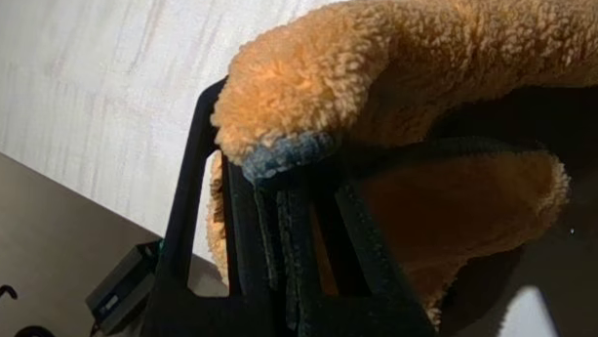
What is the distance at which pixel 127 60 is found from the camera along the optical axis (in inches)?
15.62

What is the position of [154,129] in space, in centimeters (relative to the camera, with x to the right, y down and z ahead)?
(-9.1, -2.4, 38.5)

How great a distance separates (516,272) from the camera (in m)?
0.292

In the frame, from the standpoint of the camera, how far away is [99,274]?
1716 mm

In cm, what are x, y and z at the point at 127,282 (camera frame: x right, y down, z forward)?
(-45.2, 29.8, 161.3)

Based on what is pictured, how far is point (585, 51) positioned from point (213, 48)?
214mm

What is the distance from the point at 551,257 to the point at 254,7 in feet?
0.642

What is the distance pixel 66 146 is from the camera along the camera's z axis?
1.381 ft

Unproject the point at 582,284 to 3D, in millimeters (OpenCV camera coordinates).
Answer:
(115, 47, 281)

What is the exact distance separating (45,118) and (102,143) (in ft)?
0.201

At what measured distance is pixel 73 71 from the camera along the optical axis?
1.374 feet

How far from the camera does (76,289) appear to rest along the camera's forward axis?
5.827 ft

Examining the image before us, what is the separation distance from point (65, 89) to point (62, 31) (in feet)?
0.138

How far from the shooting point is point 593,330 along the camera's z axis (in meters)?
0.279

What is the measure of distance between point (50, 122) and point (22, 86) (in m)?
0.043

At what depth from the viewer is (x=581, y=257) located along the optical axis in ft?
0.923

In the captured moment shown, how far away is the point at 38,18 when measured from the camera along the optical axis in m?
0.438

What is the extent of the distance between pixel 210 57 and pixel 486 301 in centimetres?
19.6
